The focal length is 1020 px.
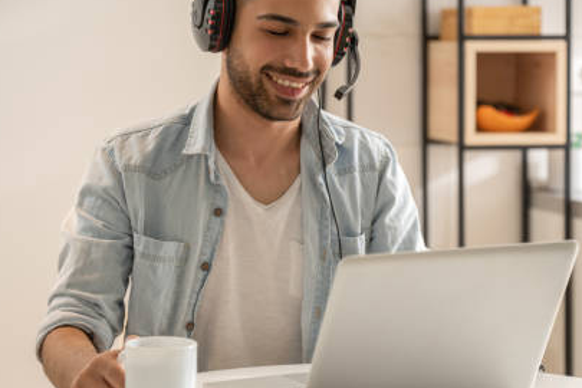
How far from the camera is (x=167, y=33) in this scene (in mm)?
2733

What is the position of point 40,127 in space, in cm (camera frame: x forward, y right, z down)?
(270, -66, -18)

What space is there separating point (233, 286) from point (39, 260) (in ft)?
4.04

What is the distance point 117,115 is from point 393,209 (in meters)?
1.20

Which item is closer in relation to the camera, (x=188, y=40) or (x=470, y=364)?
(x=470, y=364)

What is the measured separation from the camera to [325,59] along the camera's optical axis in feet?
5.41

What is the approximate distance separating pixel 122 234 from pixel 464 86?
127cm

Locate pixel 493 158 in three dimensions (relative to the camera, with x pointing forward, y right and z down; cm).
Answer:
(294, 58, -10)

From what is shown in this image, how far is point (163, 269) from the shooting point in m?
1.63

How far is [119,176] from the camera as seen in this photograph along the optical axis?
1.66 meters

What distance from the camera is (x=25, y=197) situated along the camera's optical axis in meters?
2.72

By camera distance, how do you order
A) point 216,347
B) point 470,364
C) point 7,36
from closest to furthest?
point 470,364 < point 216,347 < point 7,36

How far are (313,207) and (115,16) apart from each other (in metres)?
1.24

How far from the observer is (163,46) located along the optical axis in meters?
2.73

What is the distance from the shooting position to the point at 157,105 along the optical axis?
2747mm

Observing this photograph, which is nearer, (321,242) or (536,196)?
(321,242)

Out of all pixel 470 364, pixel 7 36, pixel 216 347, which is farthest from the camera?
pixel 7 36

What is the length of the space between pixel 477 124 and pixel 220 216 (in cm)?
129

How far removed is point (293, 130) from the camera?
177 cm

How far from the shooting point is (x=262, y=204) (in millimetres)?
1699

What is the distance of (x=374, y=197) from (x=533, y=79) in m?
1.22

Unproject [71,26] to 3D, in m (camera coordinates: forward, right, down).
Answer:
(2.69, -0.58, -0.44)

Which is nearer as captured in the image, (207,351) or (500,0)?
(207,351)
